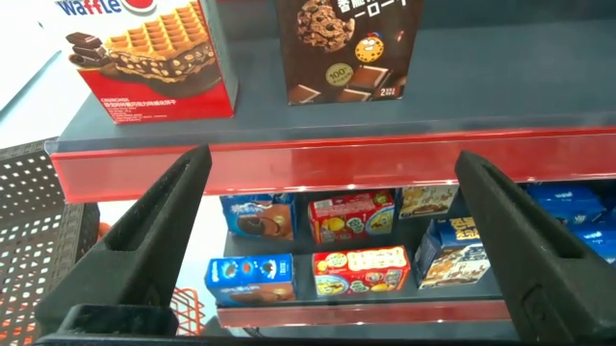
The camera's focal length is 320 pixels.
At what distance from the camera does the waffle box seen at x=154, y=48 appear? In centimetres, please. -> roughly 19.7 cm
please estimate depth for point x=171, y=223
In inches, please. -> roughly 3.7 in
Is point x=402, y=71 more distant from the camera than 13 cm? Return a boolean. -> true
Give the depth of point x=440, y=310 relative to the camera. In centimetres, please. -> roughly 54.2 cm
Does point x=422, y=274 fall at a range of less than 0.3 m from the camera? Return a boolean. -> false
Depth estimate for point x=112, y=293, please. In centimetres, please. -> roughly 6.9 cm
